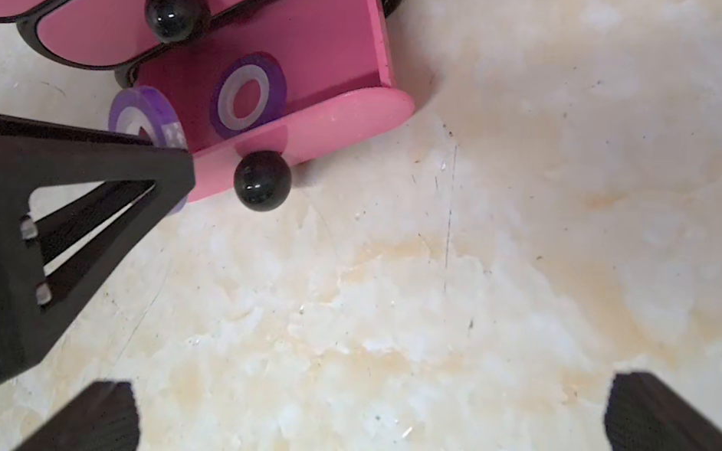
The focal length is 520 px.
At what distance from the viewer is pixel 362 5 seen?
26.3 cm

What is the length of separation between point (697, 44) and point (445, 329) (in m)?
0.17

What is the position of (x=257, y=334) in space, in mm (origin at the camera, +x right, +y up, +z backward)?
(-59, -56, -312)

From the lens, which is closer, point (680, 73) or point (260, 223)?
point (680, 73)

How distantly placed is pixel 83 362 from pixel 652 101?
1.248 ft

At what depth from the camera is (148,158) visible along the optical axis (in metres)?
0.20

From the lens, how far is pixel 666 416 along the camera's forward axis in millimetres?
91

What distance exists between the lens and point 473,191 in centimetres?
26.3

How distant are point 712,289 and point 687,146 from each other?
0.183 feet

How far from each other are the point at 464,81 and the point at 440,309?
112mm

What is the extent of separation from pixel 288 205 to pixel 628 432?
239 mm

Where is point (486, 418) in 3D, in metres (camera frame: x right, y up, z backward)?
(0.056, -0.078, -0.248)

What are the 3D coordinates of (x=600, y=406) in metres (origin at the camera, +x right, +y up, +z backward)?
(0.099, -0.067, -0.228)

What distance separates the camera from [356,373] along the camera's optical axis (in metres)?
0.28

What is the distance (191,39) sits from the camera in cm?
25.1

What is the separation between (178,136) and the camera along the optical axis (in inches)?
8.42

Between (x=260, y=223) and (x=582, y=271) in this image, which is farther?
(x=260, y=223)

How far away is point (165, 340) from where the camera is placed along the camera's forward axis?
34.4cm

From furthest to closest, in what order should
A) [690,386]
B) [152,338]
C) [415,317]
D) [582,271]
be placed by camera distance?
[152,338]
[415,317]
[582,271]
[690,386]

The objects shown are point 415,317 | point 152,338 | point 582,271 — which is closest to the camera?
point 582,271

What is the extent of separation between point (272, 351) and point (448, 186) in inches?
5.18

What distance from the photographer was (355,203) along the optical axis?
0.964 feet

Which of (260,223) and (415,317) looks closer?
(415,317)
